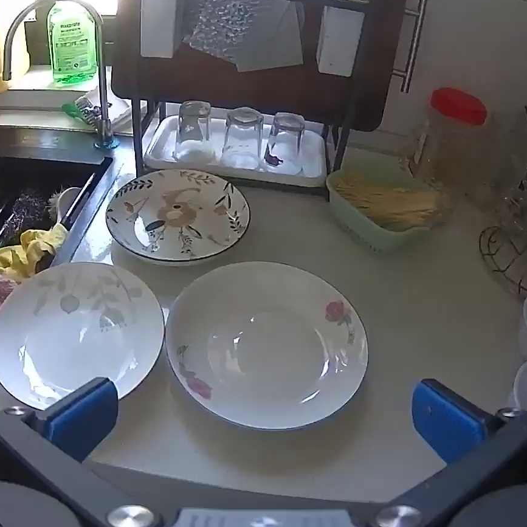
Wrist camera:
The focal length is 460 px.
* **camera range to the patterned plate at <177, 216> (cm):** 60
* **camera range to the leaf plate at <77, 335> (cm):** 46
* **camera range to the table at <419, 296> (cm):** 56
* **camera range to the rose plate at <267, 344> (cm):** 48
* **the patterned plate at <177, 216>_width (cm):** 19
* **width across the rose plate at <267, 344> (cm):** 20
